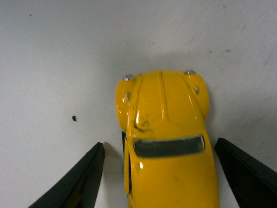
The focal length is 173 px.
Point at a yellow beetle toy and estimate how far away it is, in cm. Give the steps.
Position in the image: (167, 139)
Edge pixels: (123, 145), (208, 137)
Span in the image = sqrt((208 - 123)^2 + (145 - 137)^2) = 85 px
True span: about 4.0 cm
Distance = focal length * true span / span in the image = 173 * 4.0 / 85 = 8.1 cm
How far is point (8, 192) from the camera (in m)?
0.104
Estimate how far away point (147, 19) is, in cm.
10.5
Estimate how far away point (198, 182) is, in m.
0.076
